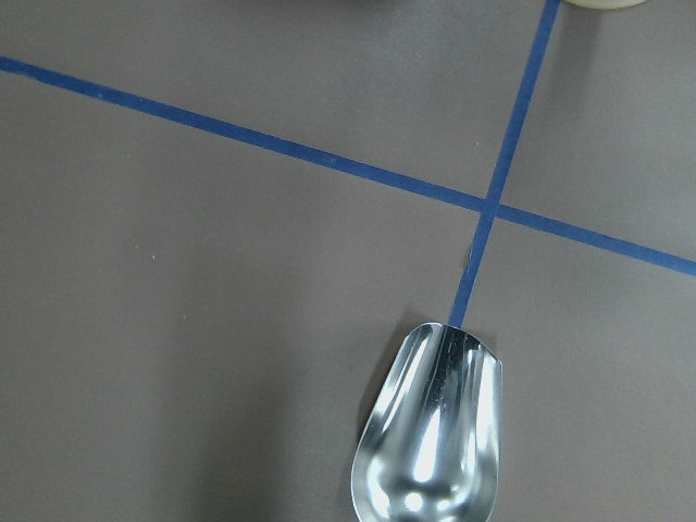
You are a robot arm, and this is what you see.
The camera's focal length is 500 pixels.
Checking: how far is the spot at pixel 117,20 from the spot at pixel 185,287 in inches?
7.7
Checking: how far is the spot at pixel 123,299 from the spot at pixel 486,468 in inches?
10.9
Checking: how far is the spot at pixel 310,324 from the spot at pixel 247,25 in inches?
8.5
